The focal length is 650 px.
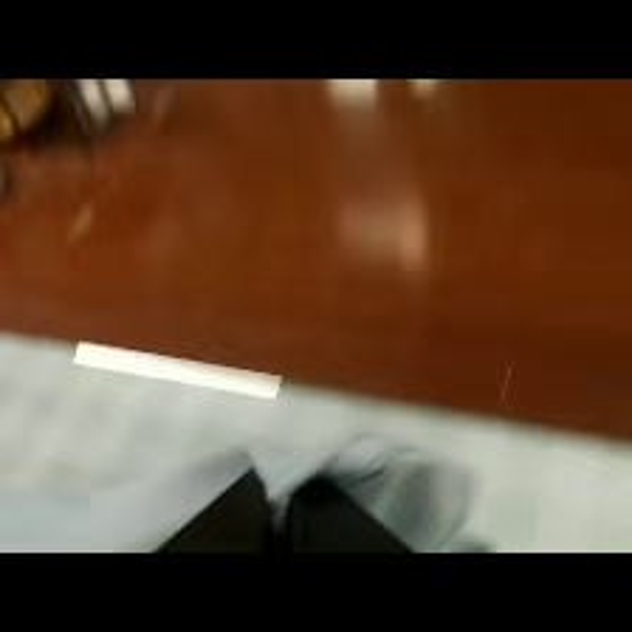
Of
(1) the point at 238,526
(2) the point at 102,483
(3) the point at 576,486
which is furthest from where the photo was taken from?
(2) the point at 102,483

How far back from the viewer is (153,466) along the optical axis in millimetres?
696

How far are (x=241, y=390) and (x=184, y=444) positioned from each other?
0.287 ft

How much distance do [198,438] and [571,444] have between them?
14.57 inches

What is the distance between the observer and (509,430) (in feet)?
2.031

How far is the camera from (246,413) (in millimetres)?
707

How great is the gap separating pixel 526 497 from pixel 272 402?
0.897 ft

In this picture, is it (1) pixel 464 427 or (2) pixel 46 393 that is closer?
(1) pixel 464 427

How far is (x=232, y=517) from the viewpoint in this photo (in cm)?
14.8

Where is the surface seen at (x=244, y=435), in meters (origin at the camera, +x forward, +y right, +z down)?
(0.689, -0.032, 0.088)

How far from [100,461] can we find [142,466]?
5.5 cm

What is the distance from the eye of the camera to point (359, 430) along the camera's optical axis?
656 mm

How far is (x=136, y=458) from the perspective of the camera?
0.709 meters

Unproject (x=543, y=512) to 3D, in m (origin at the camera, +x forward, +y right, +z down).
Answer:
(0.557, 0.231, 0.137)

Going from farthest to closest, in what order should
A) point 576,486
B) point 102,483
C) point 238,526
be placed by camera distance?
point 102,483
point 576,486
point 238,526

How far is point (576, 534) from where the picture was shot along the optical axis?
53.9 cm

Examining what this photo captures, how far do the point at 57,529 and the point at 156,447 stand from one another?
0.428 feet

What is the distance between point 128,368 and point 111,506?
0.193m

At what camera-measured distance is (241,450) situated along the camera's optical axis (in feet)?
2.229

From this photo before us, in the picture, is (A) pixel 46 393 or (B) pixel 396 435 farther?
(A) pixel 46 393

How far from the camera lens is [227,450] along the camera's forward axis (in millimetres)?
684

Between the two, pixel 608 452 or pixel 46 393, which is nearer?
pixel 608 452

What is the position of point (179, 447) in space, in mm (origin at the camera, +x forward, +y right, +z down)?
(703, -104, 102)
